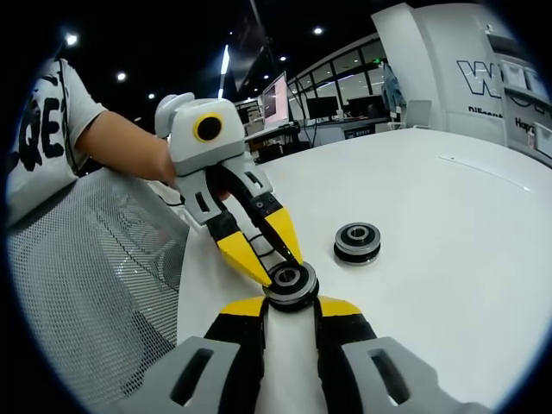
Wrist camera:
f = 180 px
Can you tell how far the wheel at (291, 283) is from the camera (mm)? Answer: 123 mm
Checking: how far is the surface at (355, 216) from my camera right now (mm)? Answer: 210 mm
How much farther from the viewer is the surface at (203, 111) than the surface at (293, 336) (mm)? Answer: 25 mm
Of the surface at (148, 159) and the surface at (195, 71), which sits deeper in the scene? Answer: The surface at (195, 71)
